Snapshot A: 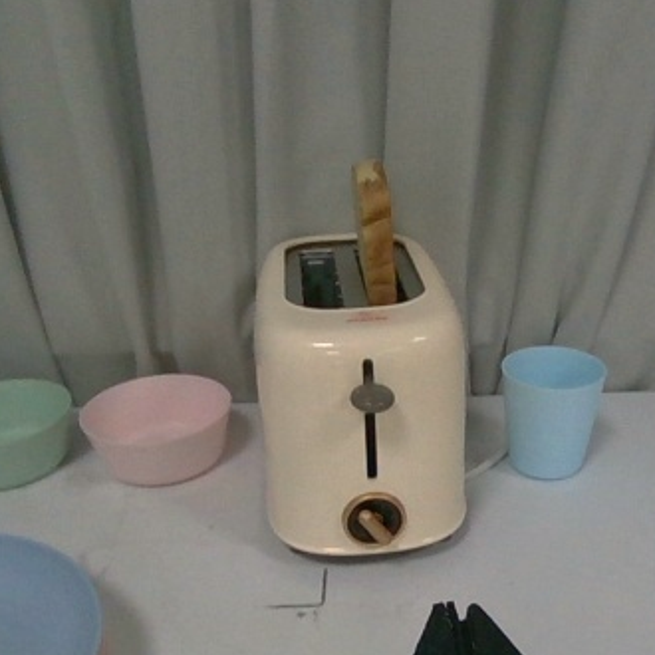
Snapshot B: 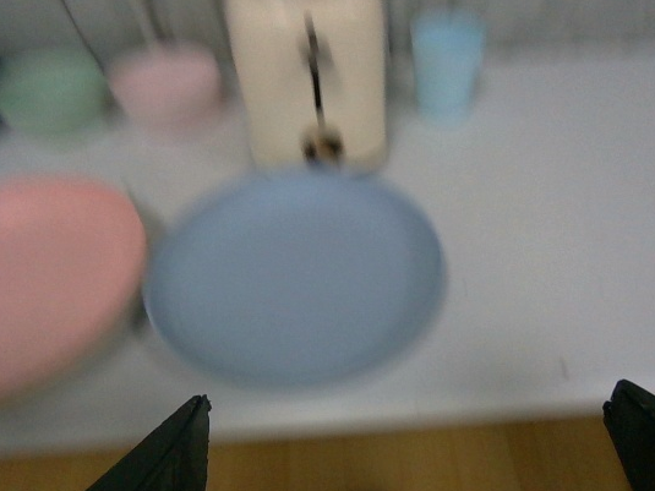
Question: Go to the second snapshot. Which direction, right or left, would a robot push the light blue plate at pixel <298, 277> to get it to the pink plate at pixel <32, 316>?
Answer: Left

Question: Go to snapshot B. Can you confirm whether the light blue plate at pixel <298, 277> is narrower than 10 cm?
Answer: No

